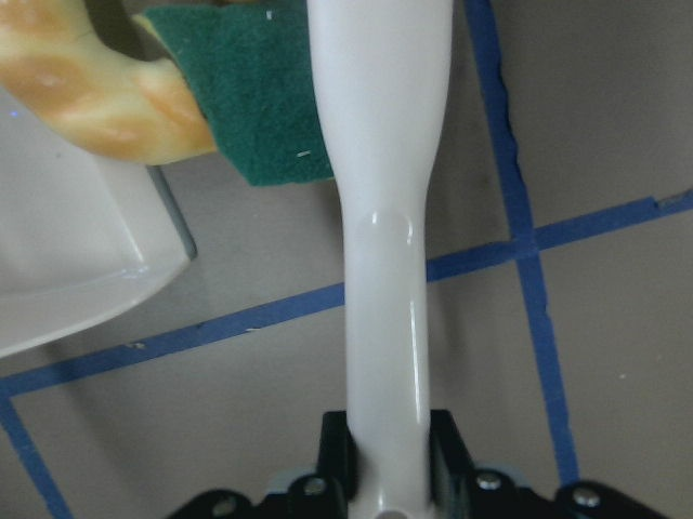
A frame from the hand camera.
From the lens, pixel (425,488) is about 14.2cm away.
The distance from the camera to pixel (604,212) is 20.3cm.
Measured from the camera, pixel (504,371) is 22.2cm away.
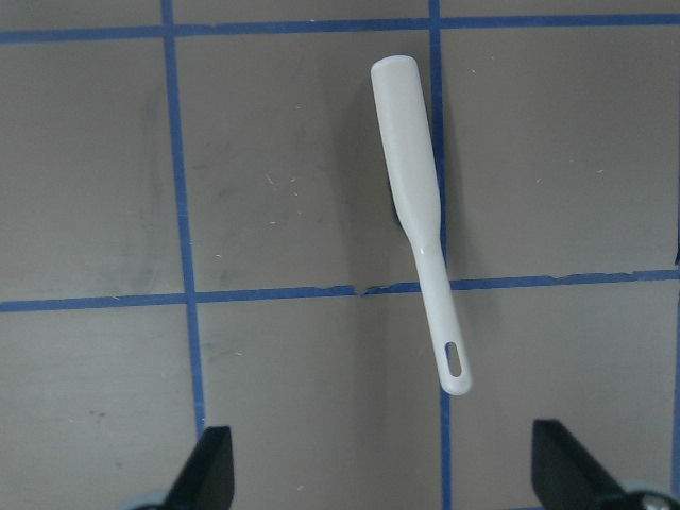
From the lens, pixel (102,15) is about 42.6cm away.
The distance from the camera to pixel (172,52) is 43.2cm.
Measured from the camera, pixel (578,380) is 48.7cm away.
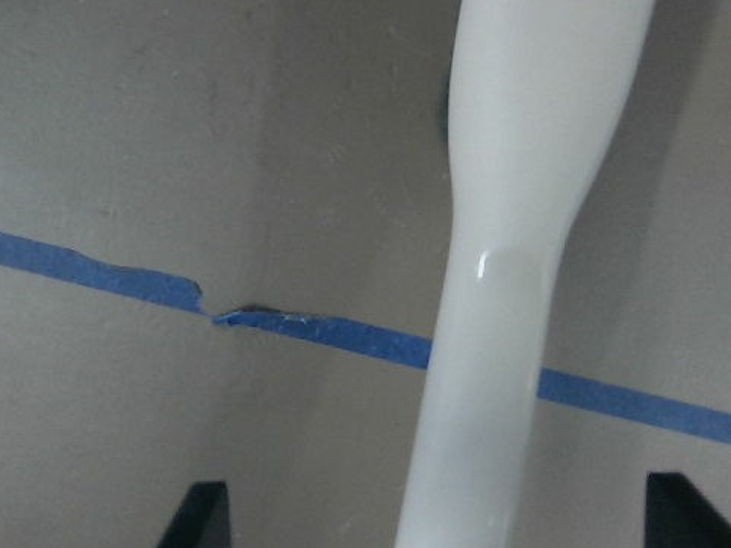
From the lens, pixel (483,297) is about 15.1cm away.
The distance from the camera to pixel (527,26) is 14.1cm.
Measured from the camera, pixel (138,518) is 23.3cm away.
